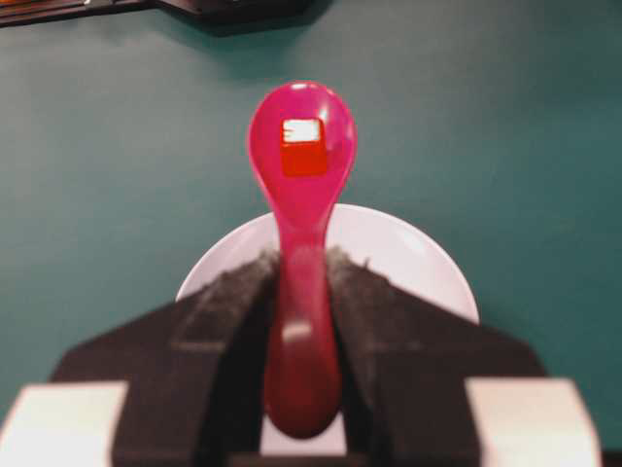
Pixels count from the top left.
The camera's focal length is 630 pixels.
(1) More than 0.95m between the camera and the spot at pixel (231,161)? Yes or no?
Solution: No.
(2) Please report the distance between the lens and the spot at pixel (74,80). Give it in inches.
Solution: Approximately 22.6in.
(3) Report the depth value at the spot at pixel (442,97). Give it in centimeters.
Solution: Approximately 51.9cm.
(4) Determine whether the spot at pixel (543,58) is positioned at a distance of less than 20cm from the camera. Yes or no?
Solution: No.
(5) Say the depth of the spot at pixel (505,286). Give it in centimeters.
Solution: Approximately 39.6cm.
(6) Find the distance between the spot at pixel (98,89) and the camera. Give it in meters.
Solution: Approximately 0.563m.
